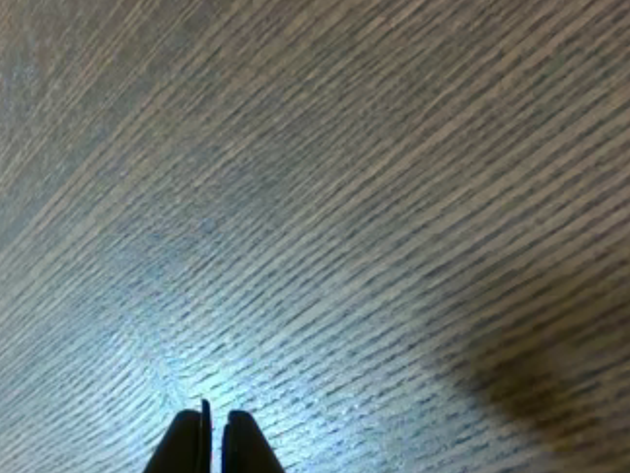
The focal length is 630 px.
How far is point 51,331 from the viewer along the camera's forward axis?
0.570 ft

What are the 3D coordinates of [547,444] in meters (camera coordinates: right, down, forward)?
(0.036, 0.033, 0.107)

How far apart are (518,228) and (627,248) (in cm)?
1.5

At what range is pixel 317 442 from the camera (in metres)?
0.129

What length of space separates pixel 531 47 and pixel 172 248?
0.285ft

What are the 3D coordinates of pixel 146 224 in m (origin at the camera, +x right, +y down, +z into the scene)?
(-0.042, -0.003, 0.152)

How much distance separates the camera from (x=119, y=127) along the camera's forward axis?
156 mm

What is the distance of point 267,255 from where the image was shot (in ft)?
0.440

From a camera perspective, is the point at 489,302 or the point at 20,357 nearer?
the point at 489,302

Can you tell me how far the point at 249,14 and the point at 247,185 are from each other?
0.122ft

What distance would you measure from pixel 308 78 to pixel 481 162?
0.039 meters

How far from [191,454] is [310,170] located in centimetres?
6.7

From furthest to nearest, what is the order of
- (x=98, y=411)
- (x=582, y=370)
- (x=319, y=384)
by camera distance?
(x=98, y=411), (x=319, y=384), (x=582, y=370)

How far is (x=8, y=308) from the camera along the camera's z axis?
0.185 metres

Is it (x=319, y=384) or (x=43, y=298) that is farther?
(x=43, y=298)

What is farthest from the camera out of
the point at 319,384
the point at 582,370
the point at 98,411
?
the point at 98,411

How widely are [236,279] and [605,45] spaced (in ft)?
0.265

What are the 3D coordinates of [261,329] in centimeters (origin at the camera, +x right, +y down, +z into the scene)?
(-1.2, 2.0, 13.5)

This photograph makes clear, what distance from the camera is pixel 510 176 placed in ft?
0.356

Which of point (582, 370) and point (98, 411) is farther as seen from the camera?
point (98, 411)

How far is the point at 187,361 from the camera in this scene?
147mm

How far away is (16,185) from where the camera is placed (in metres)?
0.182

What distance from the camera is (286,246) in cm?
13.1
